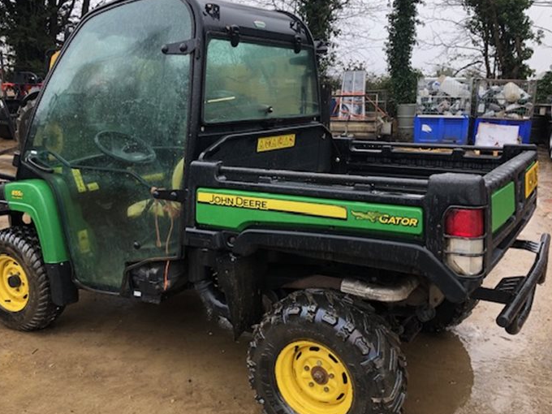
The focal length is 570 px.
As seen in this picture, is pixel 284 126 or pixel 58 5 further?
pixel 58 5

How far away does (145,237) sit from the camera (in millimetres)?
3208

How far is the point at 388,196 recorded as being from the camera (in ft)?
7.78

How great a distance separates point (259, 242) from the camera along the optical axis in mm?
2691

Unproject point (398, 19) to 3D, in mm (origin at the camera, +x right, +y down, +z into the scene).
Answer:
(3948, -6010, 18330)

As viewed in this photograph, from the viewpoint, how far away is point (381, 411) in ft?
8.08

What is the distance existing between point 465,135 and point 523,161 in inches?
403

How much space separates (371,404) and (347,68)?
1738cm

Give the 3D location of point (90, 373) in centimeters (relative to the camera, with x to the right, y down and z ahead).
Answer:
(-111, 100, 336)

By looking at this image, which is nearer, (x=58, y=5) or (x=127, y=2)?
(x=127, y=2)

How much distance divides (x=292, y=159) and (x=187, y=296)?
1.49 metres

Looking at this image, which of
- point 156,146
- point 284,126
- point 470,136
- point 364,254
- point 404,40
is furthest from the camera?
point 404,40

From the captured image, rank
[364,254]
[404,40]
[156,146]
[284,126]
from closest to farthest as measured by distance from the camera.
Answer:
[364,254] → [156,146] → [284,126] → [404,40]

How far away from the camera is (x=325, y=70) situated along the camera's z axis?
18931 millimetres

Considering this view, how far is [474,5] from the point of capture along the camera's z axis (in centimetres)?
1877

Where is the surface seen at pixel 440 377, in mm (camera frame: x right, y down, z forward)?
(980, 1014, 3381)

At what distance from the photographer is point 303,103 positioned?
156 inches

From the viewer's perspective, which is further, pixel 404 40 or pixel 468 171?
pixel 404 40

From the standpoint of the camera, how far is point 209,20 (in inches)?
119

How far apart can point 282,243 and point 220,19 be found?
1325mm

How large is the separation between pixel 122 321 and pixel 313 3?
52.5 feet

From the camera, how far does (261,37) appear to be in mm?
3494

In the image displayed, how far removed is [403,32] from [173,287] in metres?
17.0
